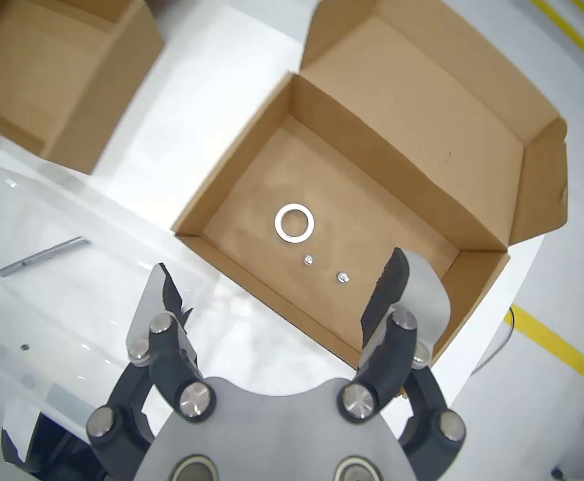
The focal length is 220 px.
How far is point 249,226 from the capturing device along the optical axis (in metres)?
0.291

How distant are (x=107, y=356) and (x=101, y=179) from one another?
9.58 inches

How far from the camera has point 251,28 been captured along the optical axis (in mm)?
293

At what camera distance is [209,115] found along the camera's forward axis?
0.960 ft

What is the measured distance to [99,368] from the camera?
291 millimetres

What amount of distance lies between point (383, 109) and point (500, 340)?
1.362 m

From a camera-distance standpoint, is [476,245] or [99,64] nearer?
[99,64]

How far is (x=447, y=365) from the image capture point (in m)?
0.307

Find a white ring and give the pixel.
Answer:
(294, 222)

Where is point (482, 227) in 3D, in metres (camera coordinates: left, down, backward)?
(-0.231, -0.014, -0.242)

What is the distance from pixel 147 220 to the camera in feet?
0.952

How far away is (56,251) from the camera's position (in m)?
0.283

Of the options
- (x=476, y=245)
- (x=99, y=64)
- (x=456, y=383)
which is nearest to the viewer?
(x=99, y=64)

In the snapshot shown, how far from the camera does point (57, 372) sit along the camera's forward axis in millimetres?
288

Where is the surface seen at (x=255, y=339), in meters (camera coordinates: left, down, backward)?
(0.040, 0.137, -0.298)

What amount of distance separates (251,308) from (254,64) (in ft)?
1.119

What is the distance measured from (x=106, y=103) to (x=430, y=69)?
1.393ft

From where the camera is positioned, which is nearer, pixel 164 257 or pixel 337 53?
pixel 337 53
